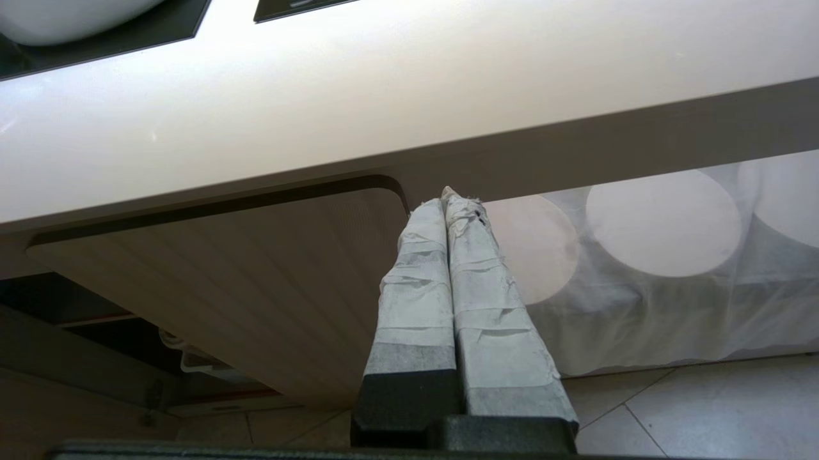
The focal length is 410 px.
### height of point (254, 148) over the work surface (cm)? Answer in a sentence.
It's 0.0 cm up.

